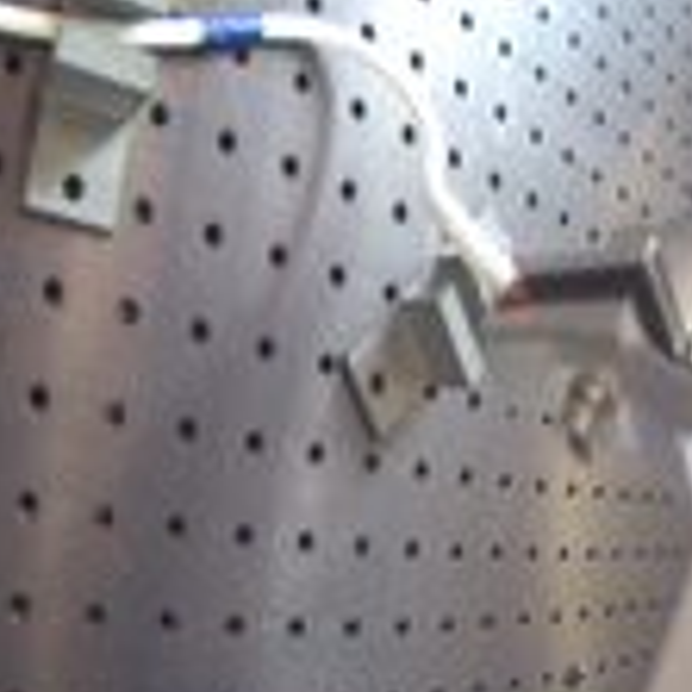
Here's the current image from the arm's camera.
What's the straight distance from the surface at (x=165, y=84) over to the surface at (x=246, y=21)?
About 32 millimetres.
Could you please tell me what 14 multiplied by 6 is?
14 multiplied by 6 is 84.
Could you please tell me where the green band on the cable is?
The band is blue, near the top left.
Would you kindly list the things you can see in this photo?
There is a perforated metal surface, a cable, angled metal brackets and a metallic device with a round knob or screw.
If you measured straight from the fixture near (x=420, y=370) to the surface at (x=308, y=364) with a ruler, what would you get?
Approximately 48 millimetres.
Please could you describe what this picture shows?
A blurry close-up shows a cable running past metal brackets on a metal surface covered with rows of small holes.
